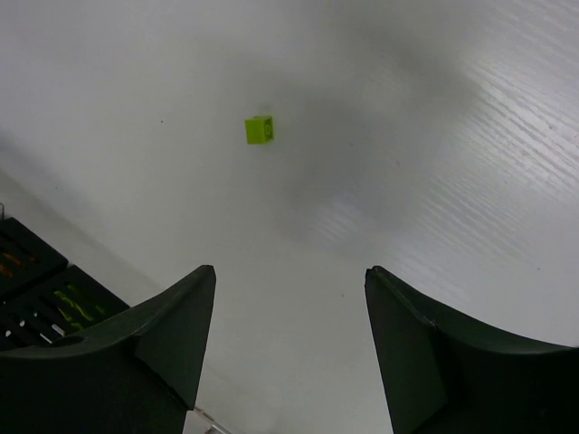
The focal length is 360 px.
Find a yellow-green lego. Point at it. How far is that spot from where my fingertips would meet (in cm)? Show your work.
Where the fingertips would meet: at (289, 273), depth ~ 14.9 cm
Yellow-green lego: at (258, 127), depth ~ 22.6 cm
Ahead = object depth - fingertip depth = 22.6 - 14.9 = 7.7 cm
Right of the fingertips ~ -2.1 cm
Down from the fingertips ~ -8.1 cm
Total distance = sqrt(ahead**2 + right**2 + down**2) = sqrt(7.7**2 + (-2.1)**2 + (-8.1)**2) = 11.4 cm
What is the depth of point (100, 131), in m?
0.28
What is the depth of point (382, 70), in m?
0.20
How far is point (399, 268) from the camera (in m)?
0.25
